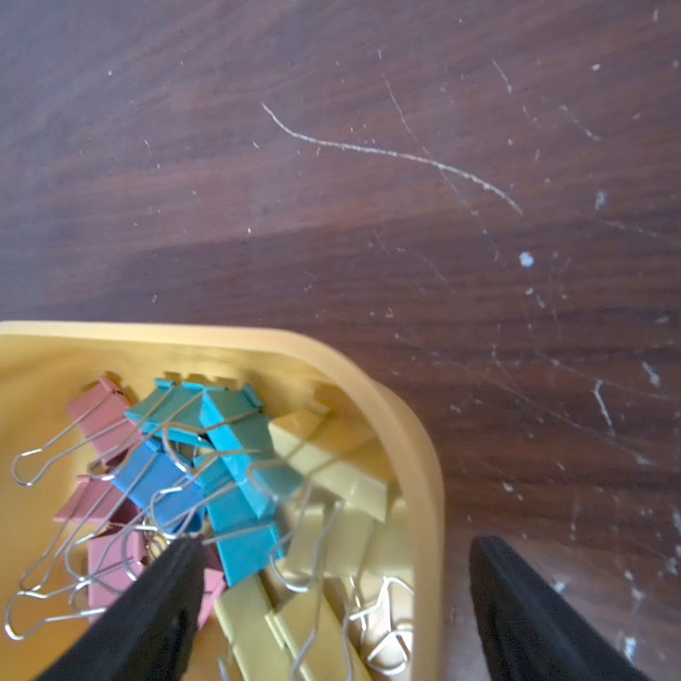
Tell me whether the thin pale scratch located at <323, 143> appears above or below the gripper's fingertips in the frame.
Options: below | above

above

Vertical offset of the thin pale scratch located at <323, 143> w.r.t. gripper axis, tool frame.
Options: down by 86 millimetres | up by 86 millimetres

up by 86 millimetres

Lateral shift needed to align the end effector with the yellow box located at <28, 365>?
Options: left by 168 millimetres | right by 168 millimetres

left by 168 millimetres

